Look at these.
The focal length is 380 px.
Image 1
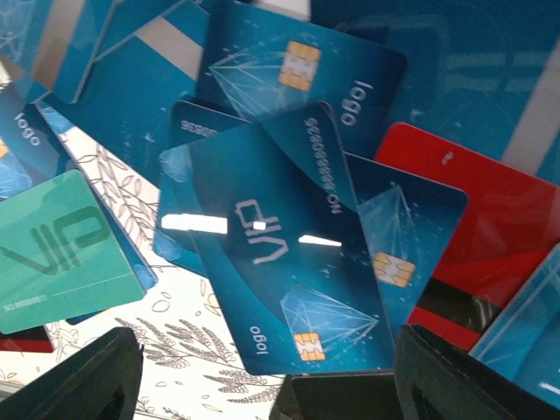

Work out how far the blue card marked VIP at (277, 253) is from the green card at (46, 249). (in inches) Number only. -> 3.7
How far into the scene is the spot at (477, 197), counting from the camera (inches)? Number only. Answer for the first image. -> 4.0
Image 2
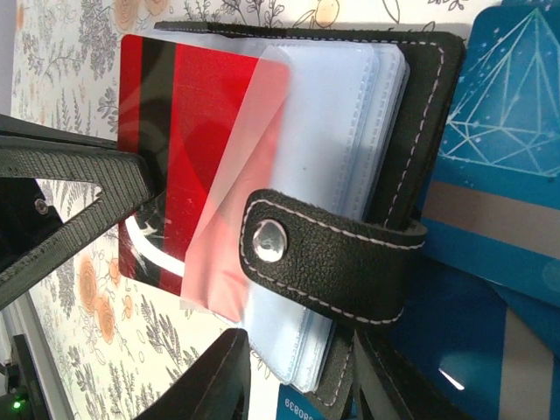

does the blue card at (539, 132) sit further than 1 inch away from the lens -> yes
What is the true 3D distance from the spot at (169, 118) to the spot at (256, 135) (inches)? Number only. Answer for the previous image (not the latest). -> 1.1
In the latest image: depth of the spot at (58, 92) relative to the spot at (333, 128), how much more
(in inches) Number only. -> 9.4
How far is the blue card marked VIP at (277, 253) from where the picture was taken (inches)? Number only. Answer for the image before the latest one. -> 4.6
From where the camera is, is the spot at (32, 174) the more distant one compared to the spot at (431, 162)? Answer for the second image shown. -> yes
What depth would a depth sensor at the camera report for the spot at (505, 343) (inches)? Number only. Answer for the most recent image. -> 2.9
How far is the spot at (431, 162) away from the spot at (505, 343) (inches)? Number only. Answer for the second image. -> 1.6
